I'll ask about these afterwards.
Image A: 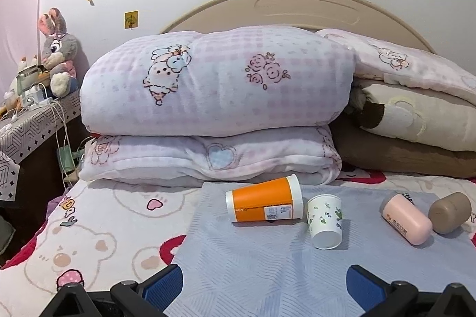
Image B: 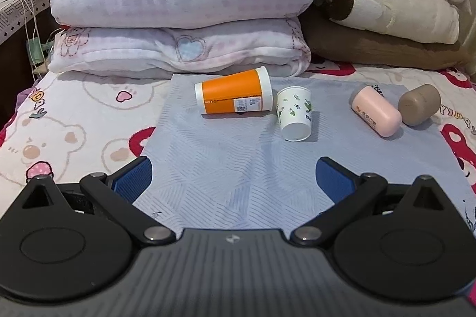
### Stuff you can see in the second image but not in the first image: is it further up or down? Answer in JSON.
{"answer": "down"}

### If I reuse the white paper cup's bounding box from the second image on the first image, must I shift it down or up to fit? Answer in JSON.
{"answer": "down"}

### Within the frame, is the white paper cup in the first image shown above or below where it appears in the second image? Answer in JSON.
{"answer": "below"}

